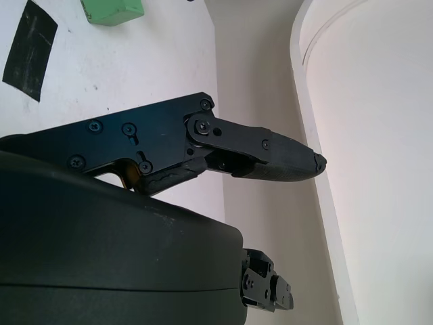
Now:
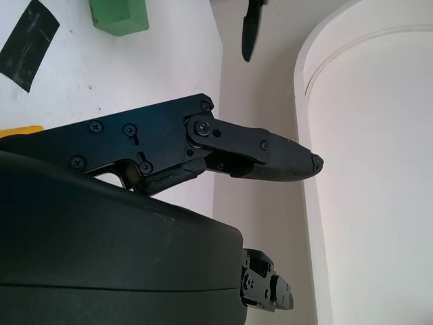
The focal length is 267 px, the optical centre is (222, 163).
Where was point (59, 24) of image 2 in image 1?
[57, 25]
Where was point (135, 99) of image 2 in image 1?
[139, 93]
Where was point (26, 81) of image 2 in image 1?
[35, 90]
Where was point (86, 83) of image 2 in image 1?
[92, 84]
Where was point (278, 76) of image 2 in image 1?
[273, 52]
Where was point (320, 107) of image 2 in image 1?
[319, 79]
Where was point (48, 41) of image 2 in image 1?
[49, 45]
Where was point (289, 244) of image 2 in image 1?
[303, 219]
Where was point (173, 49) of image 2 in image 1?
[168, 36]
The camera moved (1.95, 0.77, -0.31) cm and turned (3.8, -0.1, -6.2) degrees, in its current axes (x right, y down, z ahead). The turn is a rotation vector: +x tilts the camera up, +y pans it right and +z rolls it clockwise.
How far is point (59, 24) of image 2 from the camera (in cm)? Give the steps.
Same point in image 1: (57, 25)
Lens distortion: small
Corrected for the turn = (57, 25) rotated by (-3.8, 0.1, 6.2) degrees = (77, 31)
Disparity in x = 77 - 59 = 18 px
Pixels from centre = 77 - 222 = -145 px
Depth = (focal length · move right - pixels from centre · move ahead) / disparity = (267 · 1.95 - (-145) · (-0.31)) / 18 = (520.65 - 44.95) / 18 = 475.7 / 18 = 26.4 cm
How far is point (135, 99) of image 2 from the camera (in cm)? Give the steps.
Same point in image 1: (139, 93)
Lens distortion: small
Corrected for the turn = (139, 93) rotated by (-3.8, 0.1, 6.2) degrees = (148, 103)
Disparity in x = 148 - 135 = 13 px
Pixels from centre = 148 - 222 = -74 px
Depth = (focal length · move right - pixels from centre · move ahead) / disparity = (267 · 1.95 - (-74) · (-0.31)) / 13 = (520.65 - 22.94) / 13 = 497.71 / 13 = 38.3 cm
